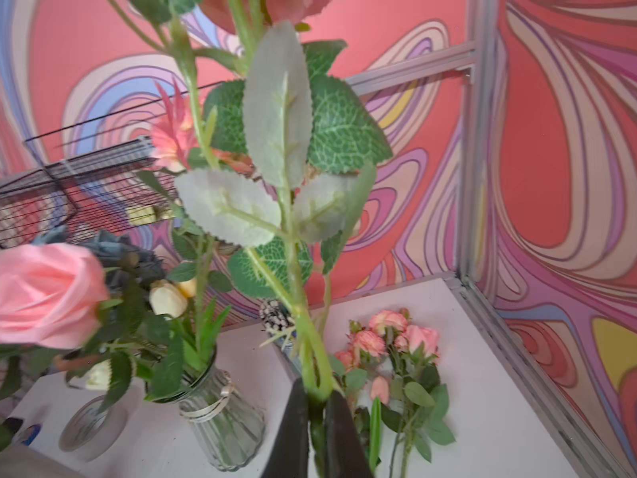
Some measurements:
<question>Tell me the distance between the camera and the point at (x=412, y=100). [cm]</question>
<answer>The camera is 50.0 cm from the point at (x=412, y=100).</answer>
<question>Say the depth of the point at (x=593, y=115). [cm]</question>
<answer>Its depth is about 30.5 cm.</answer>
<question>When you look at this picture and think about how far things are from the camera, which would you say is nearer, the point at (x=186, y=299) or the point at (x=549, y=382)?</question>
<answer>Pretty sure it's the point at (x=186, y=299).</answer>
<question>Is it the point at (x=73, y=332) or the point at (x=545, y=326) that's farther from the camera?</question>
<answer>Probably the point at (x=545, y=326).</answer>
<question>How long would a straight line from the point at (x=412, y=100) to the point at (x=73, y=332) be in cm?</question>
<answer>About 55.2 cm apart.</answer>
<question>Under 10 cm from the camera, the point at (x=108, y=300)?</question>
<answer>no</answer>
